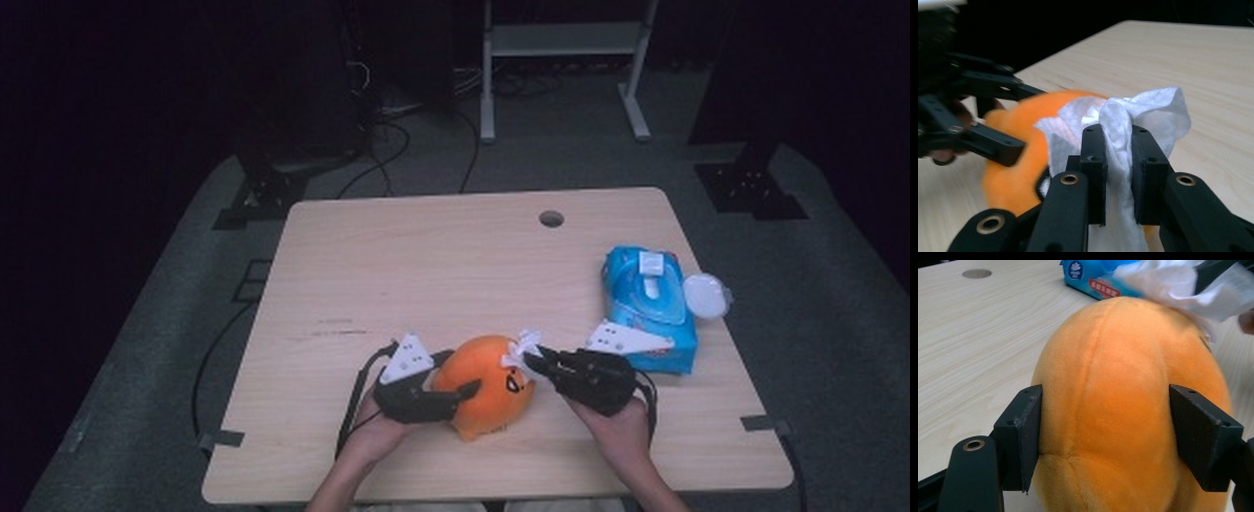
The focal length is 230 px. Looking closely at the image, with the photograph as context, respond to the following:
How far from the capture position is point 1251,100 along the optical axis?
26.8 cm

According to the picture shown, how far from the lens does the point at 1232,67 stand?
13.11 inches

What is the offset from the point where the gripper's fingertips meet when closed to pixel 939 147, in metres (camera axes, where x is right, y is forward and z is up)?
(-0.108, 0.040, -0.008)

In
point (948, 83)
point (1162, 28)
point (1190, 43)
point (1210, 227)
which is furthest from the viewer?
point (1162, 28)

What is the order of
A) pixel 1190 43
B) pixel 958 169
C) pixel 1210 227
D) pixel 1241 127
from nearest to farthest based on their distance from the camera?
pixel 1210 227
pixel 1241 127
pixel 958 169
pixel 1190 43

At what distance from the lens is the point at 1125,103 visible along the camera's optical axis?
100mm

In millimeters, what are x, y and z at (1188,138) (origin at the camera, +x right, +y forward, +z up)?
(111, 244, -14)

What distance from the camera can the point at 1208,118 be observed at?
262mm

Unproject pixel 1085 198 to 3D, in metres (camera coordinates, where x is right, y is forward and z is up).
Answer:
(0.000, 0.060, -0.019)

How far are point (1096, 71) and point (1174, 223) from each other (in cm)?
39.2

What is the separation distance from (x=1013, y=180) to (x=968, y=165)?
20.7 centimetres

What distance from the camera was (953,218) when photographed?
0.24 meters

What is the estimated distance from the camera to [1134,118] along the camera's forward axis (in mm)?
102

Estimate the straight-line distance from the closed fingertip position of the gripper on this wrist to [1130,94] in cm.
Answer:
24.1

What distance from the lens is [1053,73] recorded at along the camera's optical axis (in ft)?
1.58

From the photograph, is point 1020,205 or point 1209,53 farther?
point 1209,53

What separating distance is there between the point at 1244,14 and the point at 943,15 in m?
1.71

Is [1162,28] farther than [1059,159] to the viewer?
Yes

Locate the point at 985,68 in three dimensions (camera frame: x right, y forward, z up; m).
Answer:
(-0.095, 0.217, 0.054)

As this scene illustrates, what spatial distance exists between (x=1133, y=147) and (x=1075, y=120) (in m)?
0.04

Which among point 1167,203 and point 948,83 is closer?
point 1167,203

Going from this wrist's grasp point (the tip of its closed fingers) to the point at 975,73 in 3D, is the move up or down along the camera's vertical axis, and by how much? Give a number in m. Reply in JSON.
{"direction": "up", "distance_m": 0.054}

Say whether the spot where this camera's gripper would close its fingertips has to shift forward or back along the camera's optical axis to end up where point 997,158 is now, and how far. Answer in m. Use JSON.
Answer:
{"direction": "forward", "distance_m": 0.038}

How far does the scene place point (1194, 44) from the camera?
426 mm

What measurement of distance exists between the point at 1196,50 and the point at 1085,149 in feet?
1.33

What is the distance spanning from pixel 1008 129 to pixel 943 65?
0.292ft

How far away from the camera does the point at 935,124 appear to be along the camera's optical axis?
15.9 cm
